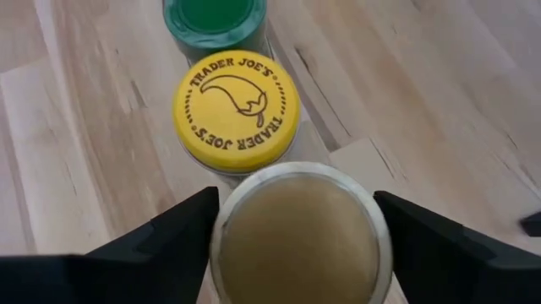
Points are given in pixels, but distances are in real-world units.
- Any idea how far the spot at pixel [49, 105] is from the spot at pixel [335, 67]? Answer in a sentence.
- The estimated distance from the spot at pixel [335, 67] to the spot at pixel [49, 105] is 0.238 m.
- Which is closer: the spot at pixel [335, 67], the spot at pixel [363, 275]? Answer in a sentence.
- Of the spot at pixel [363, 275] and the spot at pixel [335, 67], the one nearer the lens is the spot at pixel [363, 275].
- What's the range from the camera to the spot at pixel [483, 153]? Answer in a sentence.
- The depth at the spot at pixel [483, 153] is 0.208 m.
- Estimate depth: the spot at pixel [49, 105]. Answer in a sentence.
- In camera coordinates, the spot at pixel [49, 105] has a depth of 0.222 m.
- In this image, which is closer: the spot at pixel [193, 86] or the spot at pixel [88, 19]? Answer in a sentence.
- Of the spot at pixel [193, 86] and the spot at pixel [88, 19], the lower depth value goes to the spot at pixel [193, 86].
